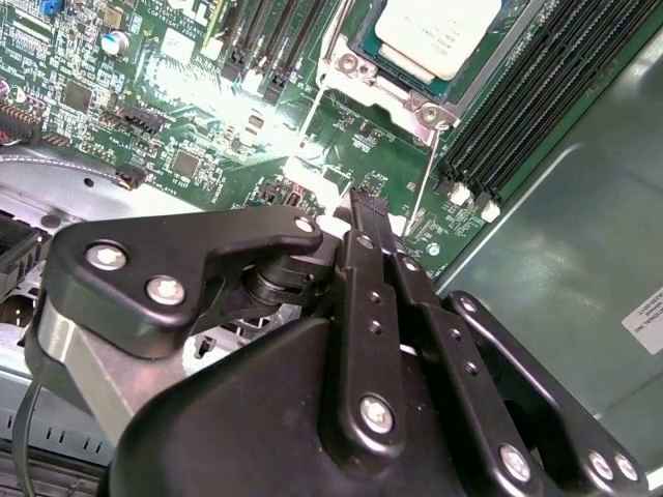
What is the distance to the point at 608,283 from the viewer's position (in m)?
0.154

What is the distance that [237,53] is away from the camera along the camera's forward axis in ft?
0.576

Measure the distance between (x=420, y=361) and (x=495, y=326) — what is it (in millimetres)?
36

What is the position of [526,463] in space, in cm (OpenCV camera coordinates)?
(3.3, 3.7, 6.9)

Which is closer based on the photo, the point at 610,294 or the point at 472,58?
the point at 610,294

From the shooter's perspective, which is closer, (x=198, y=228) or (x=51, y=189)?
(x=198, y=228)

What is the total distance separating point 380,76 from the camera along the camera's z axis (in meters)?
0.191

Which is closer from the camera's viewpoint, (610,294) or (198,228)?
(198,228)

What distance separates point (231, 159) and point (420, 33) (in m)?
0.110

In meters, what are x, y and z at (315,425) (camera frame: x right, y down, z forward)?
(-0.002, 0.029, 0.067)

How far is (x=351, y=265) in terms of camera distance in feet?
0.356

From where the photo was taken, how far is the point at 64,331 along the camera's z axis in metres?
0.073

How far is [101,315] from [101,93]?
0.563 feet

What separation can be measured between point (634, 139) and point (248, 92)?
0.570 ft

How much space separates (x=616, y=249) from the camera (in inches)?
6.20

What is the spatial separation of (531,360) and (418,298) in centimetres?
3.5

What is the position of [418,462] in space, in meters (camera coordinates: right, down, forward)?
(0.015, 0.037, 0.069)

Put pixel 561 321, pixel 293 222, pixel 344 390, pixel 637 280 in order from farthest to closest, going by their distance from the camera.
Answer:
pixel 561 321 → pixel 637 280 → pixel 293 222 → pixel 344 390

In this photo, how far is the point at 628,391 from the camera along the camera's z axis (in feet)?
0.431

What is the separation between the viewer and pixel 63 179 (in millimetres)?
237

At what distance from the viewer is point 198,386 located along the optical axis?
0.063 meters

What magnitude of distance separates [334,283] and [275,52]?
4.90 inches

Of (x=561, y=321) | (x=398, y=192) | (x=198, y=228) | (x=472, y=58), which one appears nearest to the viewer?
(x=198, y=228)
